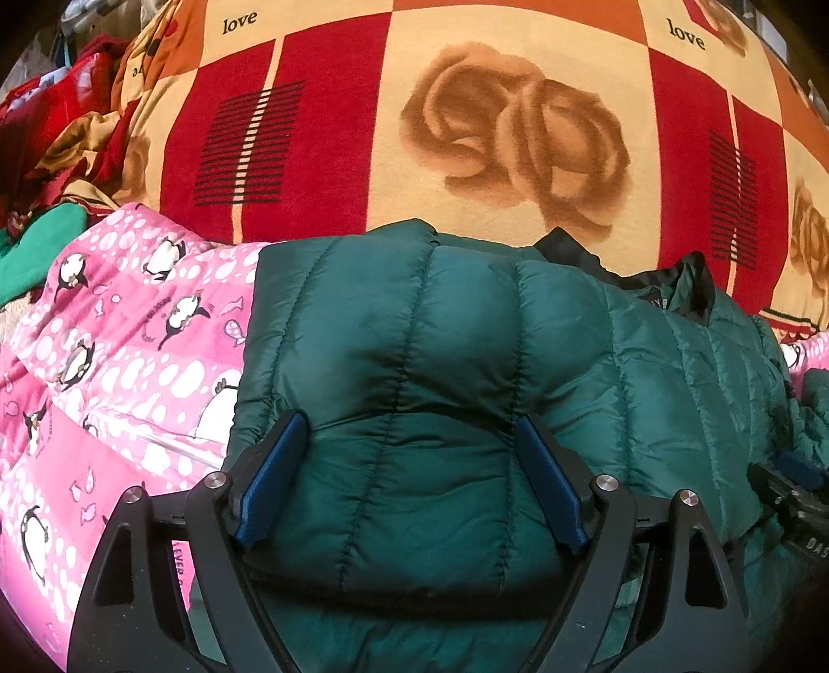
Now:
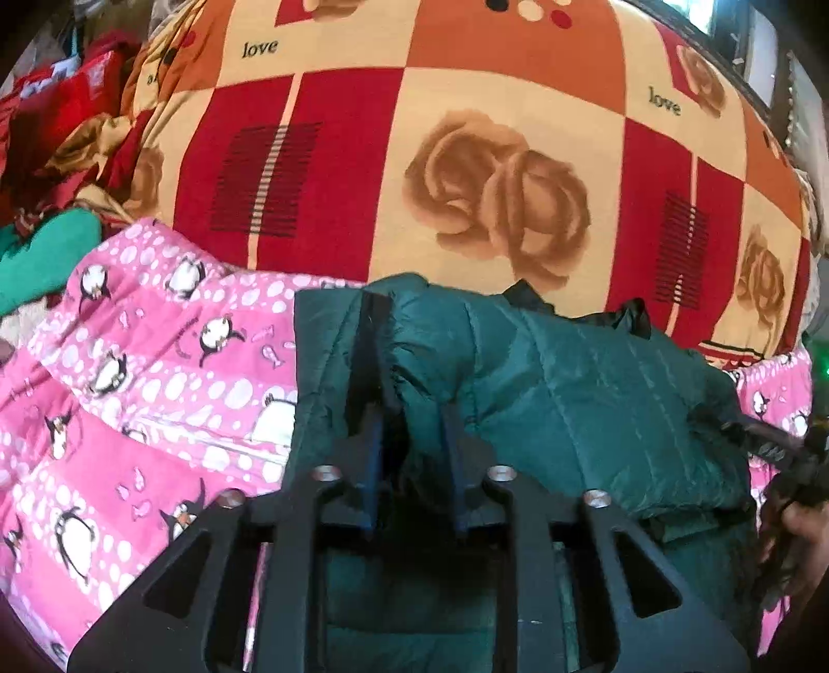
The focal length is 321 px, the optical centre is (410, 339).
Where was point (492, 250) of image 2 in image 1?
[515, 195]
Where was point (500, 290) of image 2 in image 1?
[531, 242]
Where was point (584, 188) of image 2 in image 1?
[616, 121]
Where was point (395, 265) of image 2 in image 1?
[396, 218]
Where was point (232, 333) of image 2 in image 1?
[198, 309]
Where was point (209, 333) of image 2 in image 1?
[178, 312]
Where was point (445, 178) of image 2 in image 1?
[448, 114]
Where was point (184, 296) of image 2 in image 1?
[162, 277]
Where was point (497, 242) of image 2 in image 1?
[520, 185]
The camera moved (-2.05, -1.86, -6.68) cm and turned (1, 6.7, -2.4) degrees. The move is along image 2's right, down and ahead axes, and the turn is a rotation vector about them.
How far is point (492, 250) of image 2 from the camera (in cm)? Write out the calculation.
Match in image 1: (515, 195)
Lens distortion: too large to triangulate
Estimated depth ≈ 30.3 cm
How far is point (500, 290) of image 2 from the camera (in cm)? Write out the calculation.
Match in image 1: (531, 242)
Lens distortion: too large to triangulate
Estimated depth ≈ 31.1 cm
